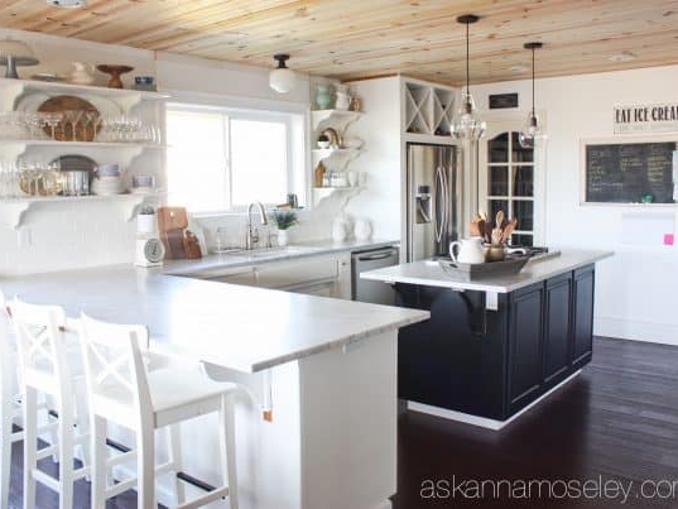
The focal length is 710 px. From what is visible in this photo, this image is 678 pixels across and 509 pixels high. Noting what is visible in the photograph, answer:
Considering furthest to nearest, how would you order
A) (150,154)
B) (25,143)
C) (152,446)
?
(150,154) → (25,143) → (152,446)

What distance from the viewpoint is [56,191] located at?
411cm

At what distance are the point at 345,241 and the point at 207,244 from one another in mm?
1247

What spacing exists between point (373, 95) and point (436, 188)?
100 cm

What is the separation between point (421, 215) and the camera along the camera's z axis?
6.29 m

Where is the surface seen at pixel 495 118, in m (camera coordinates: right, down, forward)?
(1.44, -1.25, 6.57)

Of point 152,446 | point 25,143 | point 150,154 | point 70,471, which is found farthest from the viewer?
point 150,154

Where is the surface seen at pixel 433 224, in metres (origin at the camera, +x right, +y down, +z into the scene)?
(0.85, -0.27, 6.40)

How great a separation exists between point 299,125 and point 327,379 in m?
3.73

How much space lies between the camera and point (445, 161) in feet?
21.1

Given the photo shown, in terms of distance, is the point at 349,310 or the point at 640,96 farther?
the point at 640,96

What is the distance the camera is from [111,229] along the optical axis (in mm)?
4549

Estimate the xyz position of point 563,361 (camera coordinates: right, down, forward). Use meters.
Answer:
(1.43, 0.69, 4.58)

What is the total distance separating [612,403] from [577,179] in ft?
7.98

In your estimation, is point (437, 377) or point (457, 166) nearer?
point (437, 377)

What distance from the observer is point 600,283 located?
20.3ft

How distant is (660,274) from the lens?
589 cm

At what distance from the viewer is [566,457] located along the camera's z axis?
139 inches

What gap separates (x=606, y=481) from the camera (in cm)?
325

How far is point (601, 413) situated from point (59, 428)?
2.99 m

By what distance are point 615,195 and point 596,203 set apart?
167 mm

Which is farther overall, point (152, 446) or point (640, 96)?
point (640, 96)

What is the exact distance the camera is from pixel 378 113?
20.0 feet
